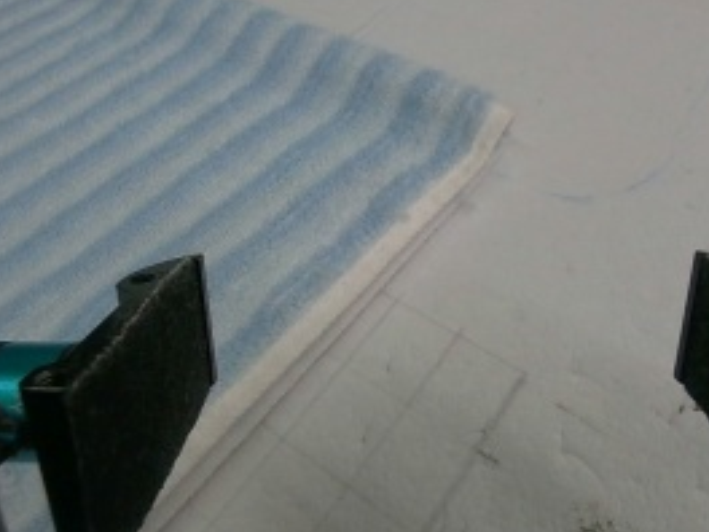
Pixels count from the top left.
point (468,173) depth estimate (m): 0.190
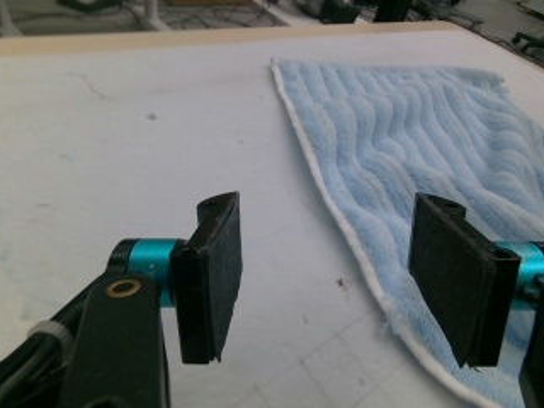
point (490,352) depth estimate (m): 0.071
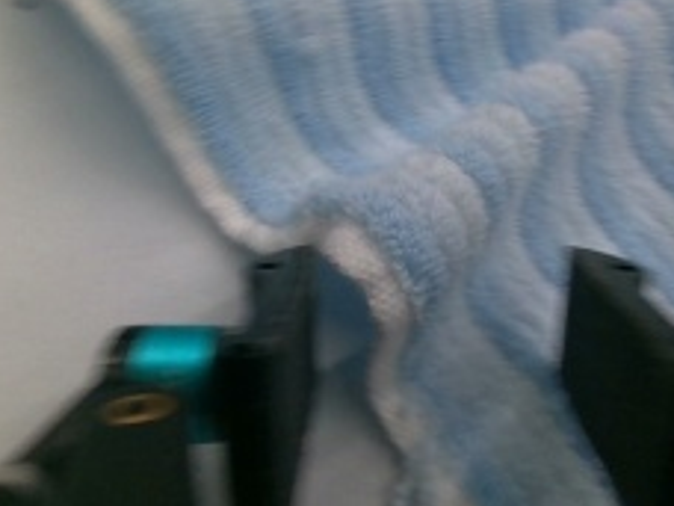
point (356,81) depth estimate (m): 0.136
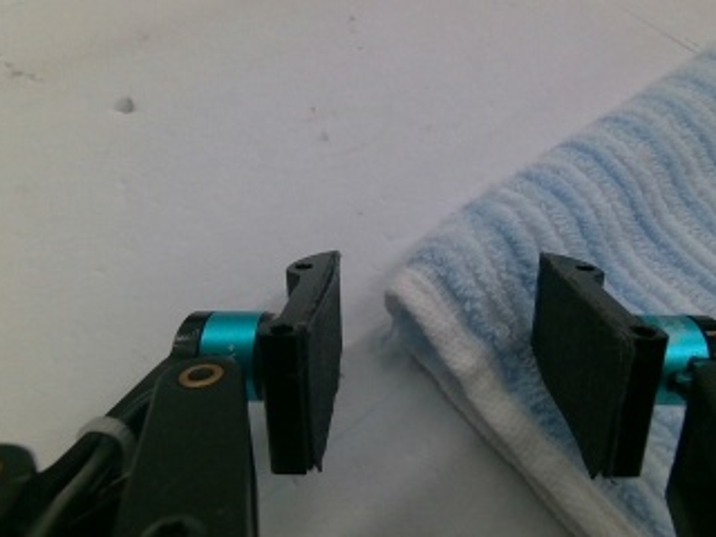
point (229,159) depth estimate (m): 0.140
